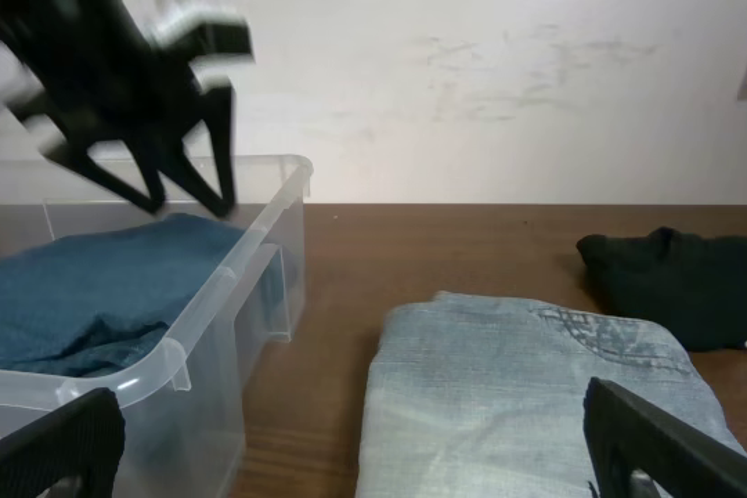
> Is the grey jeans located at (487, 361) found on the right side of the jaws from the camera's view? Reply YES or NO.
YES
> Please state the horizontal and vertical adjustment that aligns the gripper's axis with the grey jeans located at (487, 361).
right 0.092 metres; down 0.106 metres
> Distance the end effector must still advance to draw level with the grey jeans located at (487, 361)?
0.149 metres
